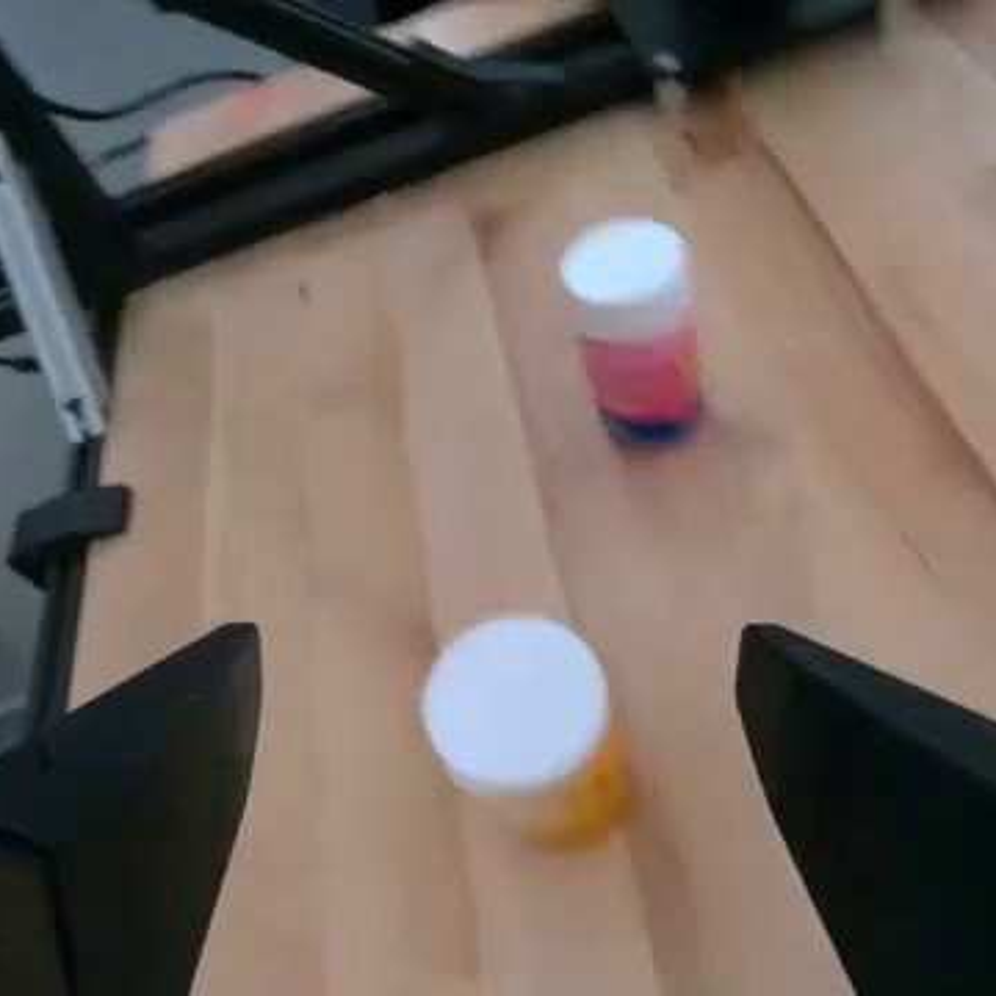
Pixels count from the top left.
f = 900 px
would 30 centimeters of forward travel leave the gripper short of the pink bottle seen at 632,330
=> No.
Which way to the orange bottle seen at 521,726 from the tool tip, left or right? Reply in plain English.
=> In the photo, the orange bottle seen at 521,726 is found to the right of the gripper.
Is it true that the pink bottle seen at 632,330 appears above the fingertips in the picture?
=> Yes.
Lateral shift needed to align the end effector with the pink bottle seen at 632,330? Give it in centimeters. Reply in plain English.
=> Centering the tool tip on the pink bottle seen at 632,330 calls for a sideways translation of 5.4 centimeters to the right.
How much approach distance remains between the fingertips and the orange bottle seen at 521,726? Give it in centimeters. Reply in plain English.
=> Looking down the gripper's axis, the fingertips are behind the orange bottle seen at 521,726 by 8.5 centimeters.
